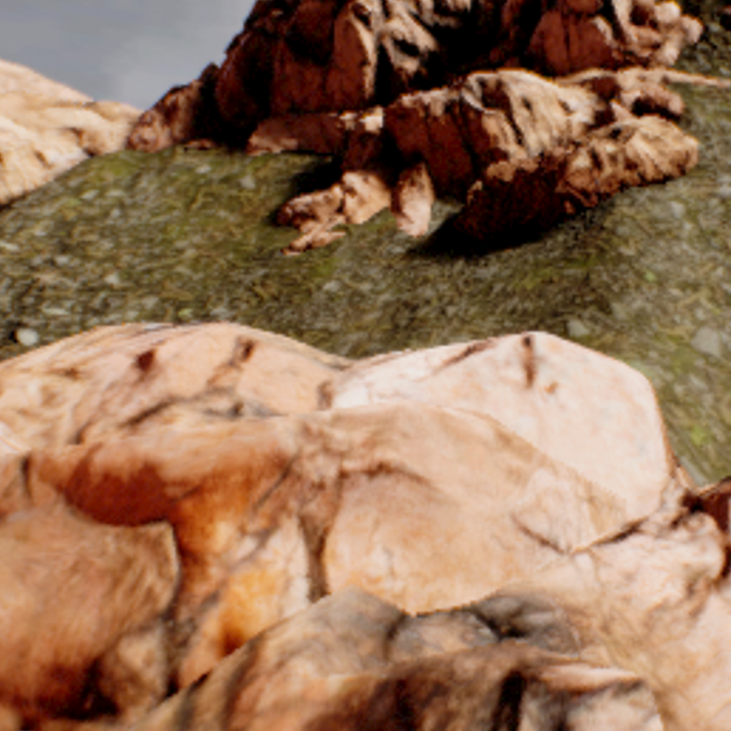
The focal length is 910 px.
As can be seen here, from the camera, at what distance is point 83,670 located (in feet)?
28.2

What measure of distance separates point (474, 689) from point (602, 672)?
0.96 m

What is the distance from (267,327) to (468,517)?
29124 mm

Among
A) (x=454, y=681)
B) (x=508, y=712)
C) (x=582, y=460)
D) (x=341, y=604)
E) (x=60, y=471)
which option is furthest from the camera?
(x=582, y=460)

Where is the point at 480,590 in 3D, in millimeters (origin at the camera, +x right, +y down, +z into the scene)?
(1342, 2531, 10208)

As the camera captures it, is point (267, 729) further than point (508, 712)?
Yes

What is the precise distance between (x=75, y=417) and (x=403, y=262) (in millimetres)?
29007

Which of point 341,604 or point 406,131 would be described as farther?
point 406,131

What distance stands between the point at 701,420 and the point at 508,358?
15508 millimetres

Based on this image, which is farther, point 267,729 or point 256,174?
point 256,174

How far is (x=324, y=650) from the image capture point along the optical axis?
827cm

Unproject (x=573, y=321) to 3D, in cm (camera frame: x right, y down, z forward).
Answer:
(746, -158, 3128)

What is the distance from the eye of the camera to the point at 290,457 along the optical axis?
9375 mm

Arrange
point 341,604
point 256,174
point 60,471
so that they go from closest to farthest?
1. point 341,604
2. point 60,471
3. point 256,174

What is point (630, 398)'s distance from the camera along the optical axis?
1401 cm

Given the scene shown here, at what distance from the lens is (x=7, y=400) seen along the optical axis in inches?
546

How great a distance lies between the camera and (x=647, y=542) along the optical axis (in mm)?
11258

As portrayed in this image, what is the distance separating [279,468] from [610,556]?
4.43 m

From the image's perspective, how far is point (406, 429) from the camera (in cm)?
988

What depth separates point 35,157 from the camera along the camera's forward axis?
5791 cm

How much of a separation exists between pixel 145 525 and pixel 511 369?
6.82 m

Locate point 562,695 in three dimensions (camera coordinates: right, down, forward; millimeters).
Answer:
(1452, 2390, 6481)

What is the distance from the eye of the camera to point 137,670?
27.9 feet
